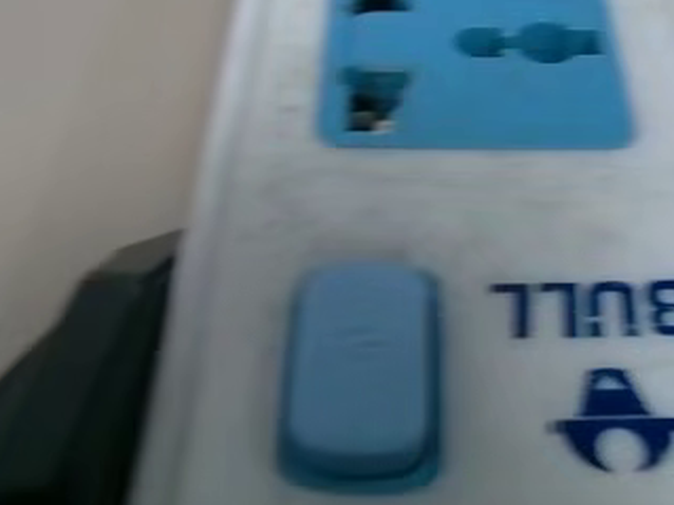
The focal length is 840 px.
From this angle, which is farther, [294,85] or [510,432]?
[294,85]

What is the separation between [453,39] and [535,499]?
50 mm

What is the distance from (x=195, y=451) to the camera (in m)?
0.07

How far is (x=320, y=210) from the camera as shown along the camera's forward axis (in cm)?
7.8

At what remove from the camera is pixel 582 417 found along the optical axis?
65mm

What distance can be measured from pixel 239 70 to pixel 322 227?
0.92 inches

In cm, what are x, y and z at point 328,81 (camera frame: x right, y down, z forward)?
(-0.1, -1.8, 8.7)

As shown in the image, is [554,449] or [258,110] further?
[258,110]

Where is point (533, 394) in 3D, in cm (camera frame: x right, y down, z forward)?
(1.6, 1.1, 6.6)

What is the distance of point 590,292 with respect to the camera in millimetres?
71

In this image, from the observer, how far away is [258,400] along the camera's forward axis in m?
0.07

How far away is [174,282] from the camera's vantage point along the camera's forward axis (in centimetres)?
8.1

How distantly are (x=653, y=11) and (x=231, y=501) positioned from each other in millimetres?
68

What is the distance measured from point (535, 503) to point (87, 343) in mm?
38

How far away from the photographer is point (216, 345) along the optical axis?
7.1cm

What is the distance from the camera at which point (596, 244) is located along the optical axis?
7.3cm

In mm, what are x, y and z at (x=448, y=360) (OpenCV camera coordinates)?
(9, 9, 69)

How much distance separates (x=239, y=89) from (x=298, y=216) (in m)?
0.02

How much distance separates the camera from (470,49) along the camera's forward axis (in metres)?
0.09

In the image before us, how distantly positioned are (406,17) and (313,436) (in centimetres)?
5.0

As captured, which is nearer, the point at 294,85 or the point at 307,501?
the point at 307,501
